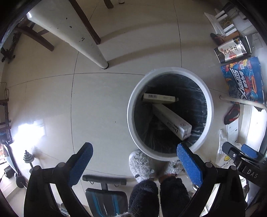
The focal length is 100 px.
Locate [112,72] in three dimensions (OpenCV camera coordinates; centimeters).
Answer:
(-9.6, -18.5, 43.3)

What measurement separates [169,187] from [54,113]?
721mm

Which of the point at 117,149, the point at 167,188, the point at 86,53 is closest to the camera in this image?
the point at 86,53

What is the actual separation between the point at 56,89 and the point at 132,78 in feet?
1.437

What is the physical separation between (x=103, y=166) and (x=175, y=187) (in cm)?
38.8

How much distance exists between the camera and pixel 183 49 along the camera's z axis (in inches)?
15.73

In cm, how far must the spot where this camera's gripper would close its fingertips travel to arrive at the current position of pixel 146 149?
11.6

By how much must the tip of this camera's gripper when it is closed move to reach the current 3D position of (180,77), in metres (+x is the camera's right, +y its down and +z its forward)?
(0.117, -0.124, 0.096)

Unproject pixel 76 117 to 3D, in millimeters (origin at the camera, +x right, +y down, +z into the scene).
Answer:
(-290, 23, 465)

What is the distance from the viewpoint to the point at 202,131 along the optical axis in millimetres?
229

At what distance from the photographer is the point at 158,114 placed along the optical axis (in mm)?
358

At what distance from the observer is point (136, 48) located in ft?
1.348

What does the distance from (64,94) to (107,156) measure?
1.338 ft

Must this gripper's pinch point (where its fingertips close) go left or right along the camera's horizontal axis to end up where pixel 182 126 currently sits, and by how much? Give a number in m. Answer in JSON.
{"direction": "right", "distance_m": 0.132}

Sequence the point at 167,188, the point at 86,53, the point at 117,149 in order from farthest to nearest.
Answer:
the point at 117,149 → the point at 167,188 → the point at 86,53

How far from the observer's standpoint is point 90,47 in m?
0.220

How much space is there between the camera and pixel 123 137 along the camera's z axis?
1.544 ft

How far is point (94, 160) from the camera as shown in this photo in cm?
49.1

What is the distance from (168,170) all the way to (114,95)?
18.22 inches

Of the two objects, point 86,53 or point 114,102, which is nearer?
point 86,53

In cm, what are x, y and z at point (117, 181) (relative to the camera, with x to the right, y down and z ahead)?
(-8.9, 38.1, 48.0)

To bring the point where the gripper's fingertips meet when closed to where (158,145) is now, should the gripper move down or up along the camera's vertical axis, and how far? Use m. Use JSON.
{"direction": "down", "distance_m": 0.056}

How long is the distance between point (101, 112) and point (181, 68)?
37.7cm

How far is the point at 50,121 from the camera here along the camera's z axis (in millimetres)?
476

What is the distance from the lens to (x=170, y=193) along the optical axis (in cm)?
31.4
